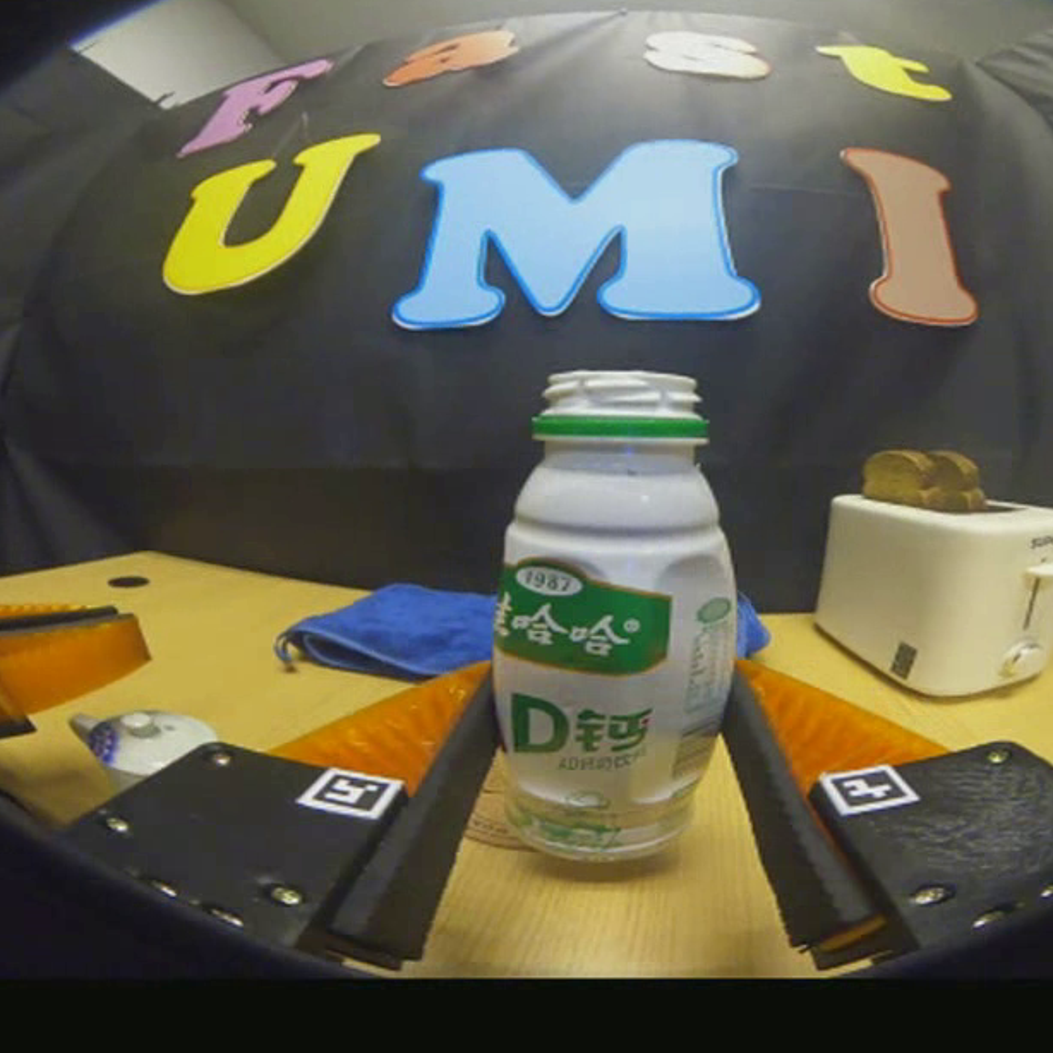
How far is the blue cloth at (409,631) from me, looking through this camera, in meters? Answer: About 0.335m
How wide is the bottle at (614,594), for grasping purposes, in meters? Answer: About 0.055m
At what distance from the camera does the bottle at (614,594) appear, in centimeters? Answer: About 10.1cm
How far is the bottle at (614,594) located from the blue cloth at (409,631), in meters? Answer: About 0.277m
